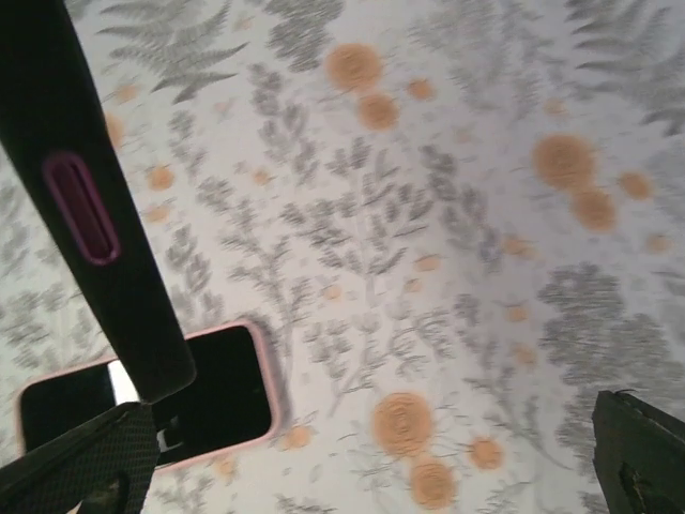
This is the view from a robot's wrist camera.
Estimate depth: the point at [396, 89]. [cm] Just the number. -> 34.4
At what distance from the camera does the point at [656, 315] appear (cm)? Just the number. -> 30.3
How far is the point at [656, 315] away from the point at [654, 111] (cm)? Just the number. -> 15.9
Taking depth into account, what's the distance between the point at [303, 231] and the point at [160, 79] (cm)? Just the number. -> 15.9
